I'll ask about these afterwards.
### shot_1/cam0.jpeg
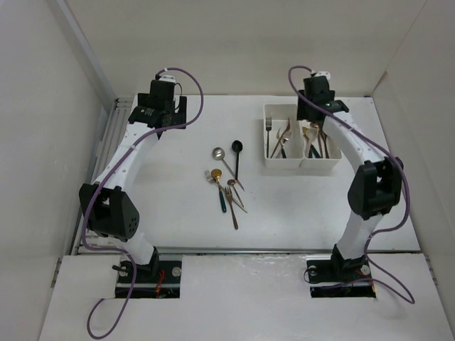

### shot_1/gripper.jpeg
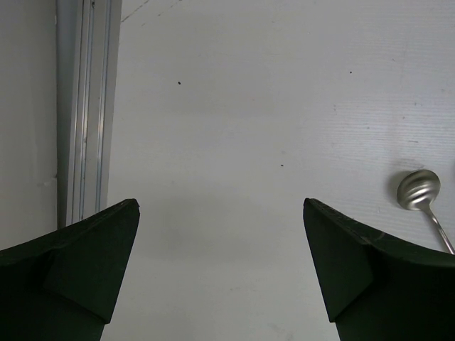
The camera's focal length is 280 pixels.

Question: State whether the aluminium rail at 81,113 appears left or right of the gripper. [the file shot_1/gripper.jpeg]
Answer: left

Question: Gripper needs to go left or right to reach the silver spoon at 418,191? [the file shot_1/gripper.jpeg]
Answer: right

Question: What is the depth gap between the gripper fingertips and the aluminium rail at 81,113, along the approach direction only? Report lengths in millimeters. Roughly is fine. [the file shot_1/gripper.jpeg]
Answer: 269 millimeters

